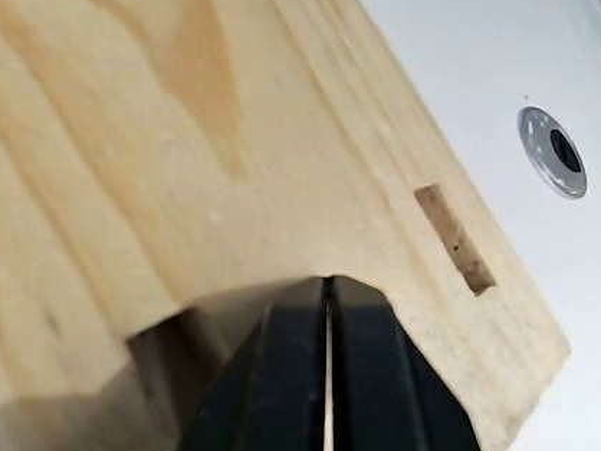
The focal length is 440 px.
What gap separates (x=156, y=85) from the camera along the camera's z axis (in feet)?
0.356

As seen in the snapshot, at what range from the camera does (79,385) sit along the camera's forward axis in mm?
75

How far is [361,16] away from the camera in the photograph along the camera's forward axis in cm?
16.2

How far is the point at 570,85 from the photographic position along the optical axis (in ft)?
1.030

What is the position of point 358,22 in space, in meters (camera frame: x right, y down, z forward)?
(0.020, -0.069, 0.159)

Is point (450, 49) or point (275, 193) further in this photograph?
point (450, 49)

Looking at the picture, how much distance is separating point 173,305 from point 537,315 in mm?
116

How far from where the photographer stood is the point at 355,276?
0.112 metres

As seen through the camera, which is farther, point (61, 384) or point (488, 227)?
point (488, 227)

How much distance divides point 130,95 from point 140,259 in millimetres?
39

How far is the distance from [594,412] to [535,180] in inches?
4.49

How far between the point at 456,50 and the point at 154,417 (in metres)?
0.226

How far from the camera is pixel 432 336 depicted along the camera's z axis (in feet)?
0.375

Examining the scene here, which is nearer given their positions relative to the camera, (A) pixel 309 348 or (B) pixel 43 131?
(A) pixel 309 348

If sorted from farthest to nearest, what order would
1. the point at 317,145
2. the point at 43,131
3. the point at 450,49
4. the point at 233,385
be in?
the point at 450,49 → the point at 317,145 → the point at 43,131 → the point at 233,385

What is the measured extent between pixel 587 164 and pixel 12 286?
306 millimetres

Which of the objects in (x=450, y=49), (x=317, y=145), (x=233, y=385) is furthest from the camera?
(x=450, y=49)

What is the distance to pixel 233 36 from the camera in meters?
0.129

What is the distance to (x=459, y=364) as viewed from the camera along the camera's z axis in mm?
115

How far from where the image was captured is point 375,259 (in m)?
0.117

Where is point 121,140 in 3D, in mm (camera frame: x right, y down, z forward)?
(-38, -18, 98)

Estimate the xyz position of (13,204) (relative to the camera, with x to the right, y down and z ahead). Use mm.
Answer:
(-52, -4, 82)
